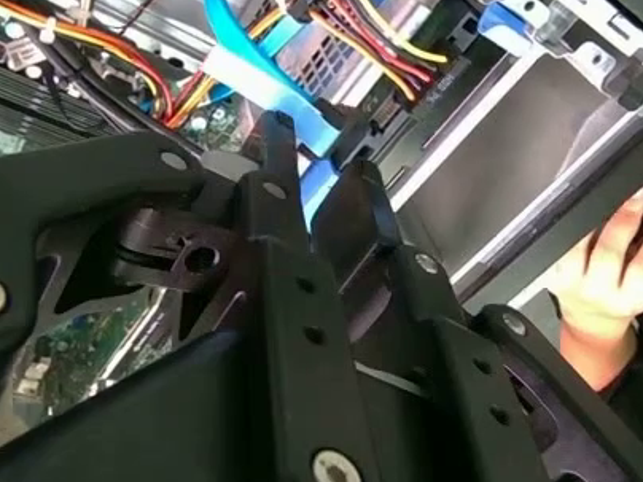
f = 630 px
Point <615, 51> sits 20.8 centimetres from the camera.
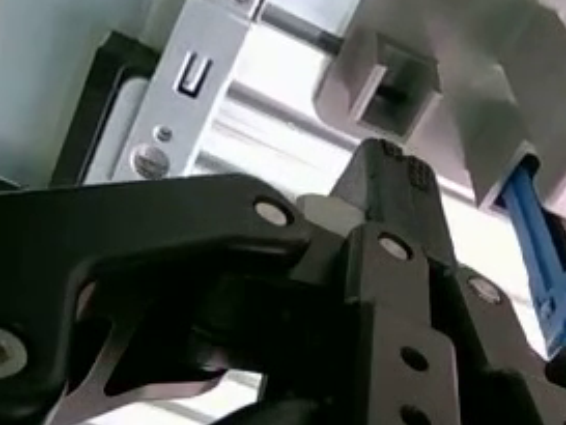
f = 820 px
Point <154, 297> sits 10.5 centimetres from the camera.
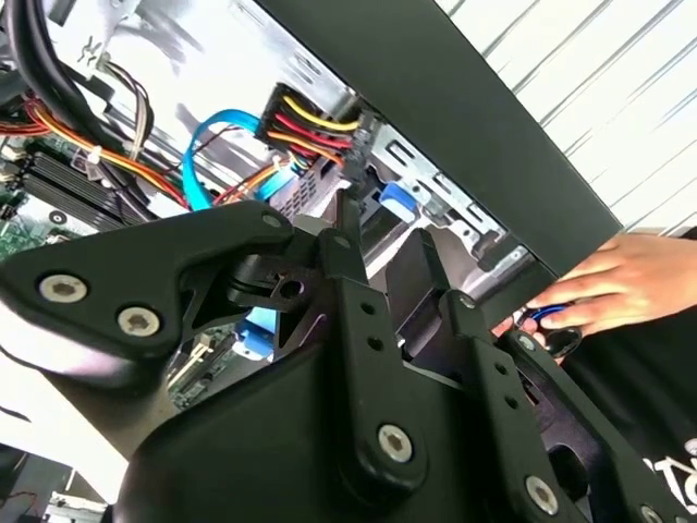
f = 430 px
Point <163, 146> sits 32.0 centimetres from the camera.
